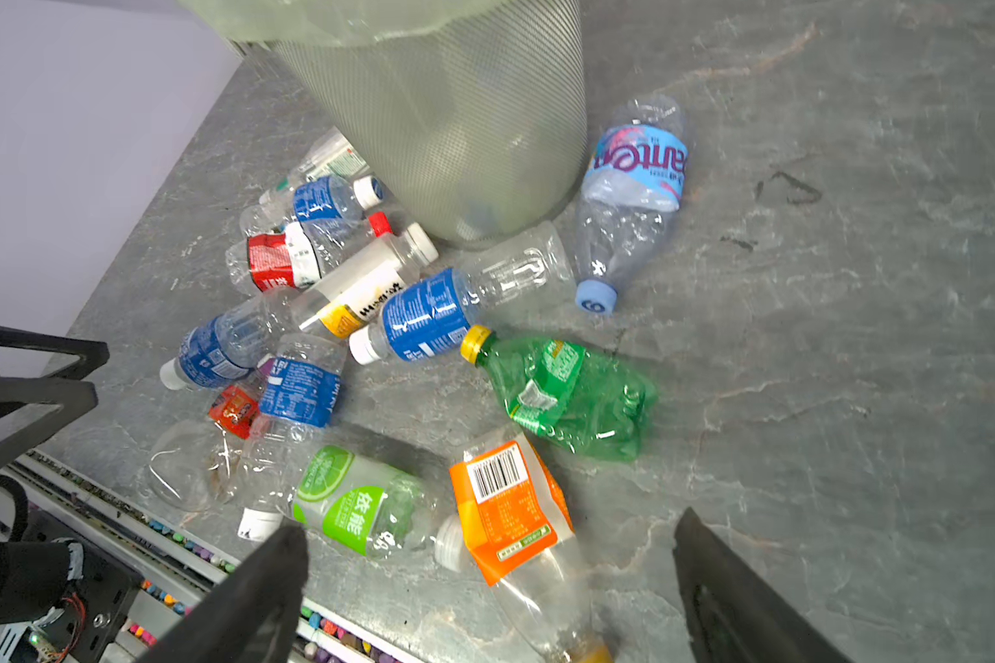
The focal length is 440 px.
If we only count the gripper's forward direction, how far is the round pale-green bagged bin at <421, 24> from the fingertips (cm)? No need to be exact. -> 20cm
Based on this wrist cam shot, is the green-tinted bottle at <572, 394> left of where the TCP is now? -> Nope
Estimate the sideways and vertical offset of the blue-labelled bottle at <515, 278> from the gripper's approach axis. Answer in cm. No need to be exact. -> 3cm to the right; 7cm down
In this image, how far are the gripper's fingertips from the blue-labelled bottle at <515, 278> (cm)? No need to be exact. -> 29cm
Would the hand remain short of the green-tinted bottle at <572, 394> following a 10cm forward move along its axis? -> Yep
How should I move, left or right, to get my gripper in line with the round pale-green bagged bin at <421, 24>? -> Left
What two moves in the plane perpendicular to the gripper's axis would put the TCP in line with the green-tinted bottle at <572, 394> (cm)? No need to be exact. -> 6cm to the right; 12cm down
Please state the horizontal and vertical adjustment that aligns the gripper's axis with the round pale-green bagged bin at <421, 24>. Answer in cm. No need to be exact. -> 3cm to the left; 11cm up
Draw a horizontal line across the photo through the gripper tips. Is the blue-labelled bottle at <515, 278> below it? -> Nope
